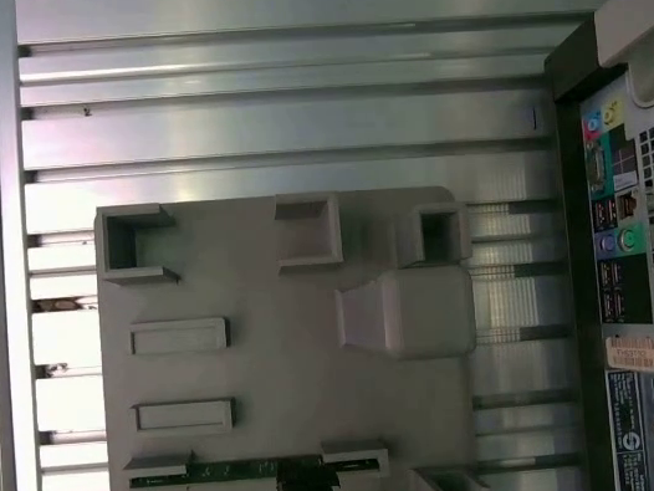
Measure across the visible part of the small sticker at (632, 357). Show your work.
True size ≈ 1.8 cm
Opposite edges: (632, 369), (633, 337)
Apparent size = √((633 − 632)² + (369 − 337)²) = 32 px
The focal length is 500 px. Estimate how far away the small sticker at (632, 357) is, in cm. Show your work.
Depth = focal length × true size / apparent size = 500 × 1.8 / 32 = 28.1 cm
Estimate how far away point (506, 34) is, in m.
0.309
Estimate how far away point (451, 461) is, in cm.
29.2
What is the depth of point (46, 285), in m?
0.298
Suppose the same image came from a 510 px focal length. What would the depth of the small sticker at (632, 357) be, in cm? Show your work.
Depth = focal length × true size / apparent size = 510 × 1.8 / 32 = 28.7 cm
